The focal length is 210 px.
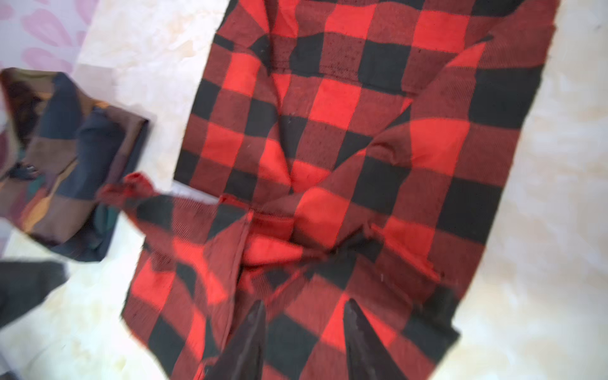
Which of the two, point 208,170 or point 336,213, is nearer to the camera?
point 336,213

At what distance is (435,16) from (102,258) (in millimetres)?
451

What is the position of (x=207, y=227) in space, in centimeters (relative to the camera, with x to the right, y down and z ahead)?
(-6.4, 2.4, 14.5)

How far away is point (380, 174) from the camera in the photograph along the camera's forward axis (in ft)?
0.560

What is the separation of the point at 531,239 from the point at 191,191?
30.9cm

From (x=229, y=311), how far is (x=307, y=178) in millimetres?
118

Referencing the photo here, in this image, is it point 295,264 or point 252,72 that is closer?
point 295,264

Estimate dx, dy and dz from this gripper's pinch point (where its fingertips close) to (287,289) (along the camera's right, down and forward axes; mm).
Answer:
(-10, 16, 57)

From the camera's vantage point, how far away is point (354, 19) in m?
0.201

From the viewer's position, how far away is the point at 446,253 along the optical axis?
0.150 m

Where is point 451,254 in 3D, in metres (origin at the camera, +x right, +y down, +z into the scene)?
(0.104, 0.042, 0.149)

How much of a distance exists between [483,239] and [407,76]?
0.132 meters

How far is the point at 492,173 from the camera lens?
0.144m

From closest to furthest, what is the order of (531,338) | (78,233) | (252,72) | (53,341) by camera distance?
(531,338)
(252,72)
(78,233)
(53,341)

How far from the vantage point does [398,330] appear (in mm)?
128

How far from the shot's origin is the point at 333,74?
0.204 meters

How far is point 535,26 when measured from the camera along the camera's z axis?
136mm

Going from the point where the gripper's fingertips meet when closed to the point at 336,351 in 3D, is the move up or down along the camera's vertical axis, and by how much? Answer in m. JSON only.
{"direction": "down", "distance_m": 0.054}

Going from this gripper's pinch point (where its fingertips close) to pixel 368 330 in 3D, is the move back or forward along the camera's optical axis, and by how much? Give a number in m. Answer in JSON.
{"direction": "back", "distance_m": 0.022}

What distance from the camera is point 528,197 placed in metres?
0.150

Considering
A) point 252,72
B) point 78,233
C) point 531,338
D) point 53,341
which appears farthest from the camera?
point 53,341

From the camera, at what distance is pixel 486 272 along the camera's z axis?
15.2 cm

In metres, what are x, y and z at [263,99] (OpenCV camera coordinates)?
(-0.040, -0.087, 0.219)

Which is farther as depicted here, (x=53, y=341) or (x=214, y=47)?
(x=53, y=341)

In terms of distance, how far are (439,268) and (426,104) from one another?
0.365ft

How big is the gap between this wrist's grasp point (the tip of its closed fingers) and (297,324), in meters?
0.071

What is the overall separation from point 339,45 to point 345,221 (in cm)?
15.4
